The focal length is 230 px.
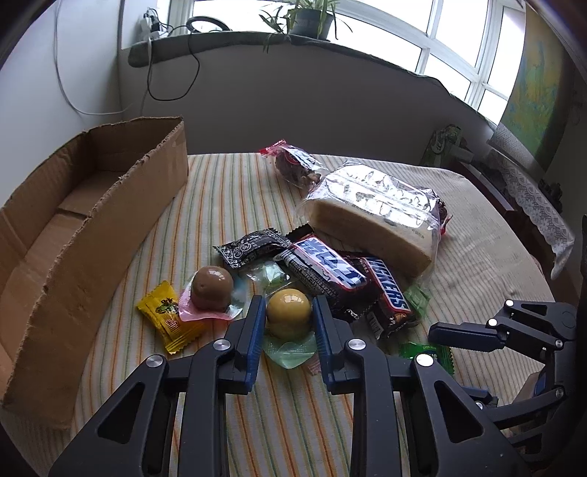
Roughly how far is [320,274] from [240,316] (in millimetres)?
55

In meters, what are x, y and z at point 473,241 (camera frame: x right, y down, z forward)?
(0.241, -0.003, 0.225)

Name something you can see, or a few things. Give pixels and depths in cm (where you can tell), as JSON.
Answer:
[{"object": "potted plant", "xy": [312, 16]}, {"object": "window", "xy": [421, 33]}, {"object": "bread loaf", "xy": [371, 205], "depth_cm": 16.5}, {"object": "striped tablecloth", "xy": [228, 205], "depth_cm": 19.5}, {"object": "yellow jelly cup", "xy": [288, 312], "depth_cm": 11.4}]

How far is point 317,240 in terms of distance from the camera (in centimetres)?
15.6

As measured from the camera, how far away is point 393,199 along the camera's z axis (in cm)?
17.2

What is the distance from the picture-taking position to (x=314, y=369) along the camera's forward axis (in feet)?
0.37

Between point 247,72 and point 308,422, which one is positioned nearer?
point 308,422

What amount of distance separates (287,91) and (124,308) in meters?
0.63

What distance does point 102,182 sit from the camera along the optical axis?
18.8 cm

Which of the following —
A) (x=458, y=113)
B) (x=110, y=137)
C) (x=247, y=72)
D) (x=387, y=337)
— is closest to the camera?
(x=387, y=337)

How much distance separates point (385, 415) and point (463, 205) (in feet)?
1.20

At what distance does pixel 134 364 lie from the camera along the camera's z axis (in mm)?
93

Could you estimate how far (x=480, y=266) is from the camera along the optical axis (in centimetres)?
19.4

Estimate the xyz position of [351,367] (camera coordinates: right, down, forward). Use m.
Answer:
(0.023, 0.045, 0.071)

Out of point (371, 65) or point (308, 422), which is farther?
point (371, 65)

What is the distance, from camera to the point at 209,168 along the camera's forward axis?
230 millimetres

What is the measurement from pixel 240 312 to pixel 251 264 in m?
0.03

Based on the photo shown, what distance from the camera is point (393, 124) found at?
2.164ft
